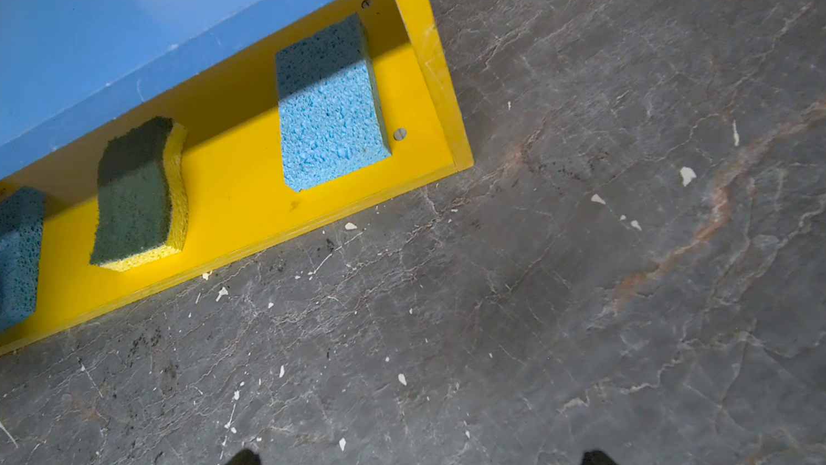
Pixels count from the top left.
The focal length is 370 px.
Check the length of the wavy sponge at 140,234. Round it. 4 inches.
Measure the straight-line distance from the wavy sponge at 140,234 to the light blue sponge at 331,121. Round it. 6 inches.
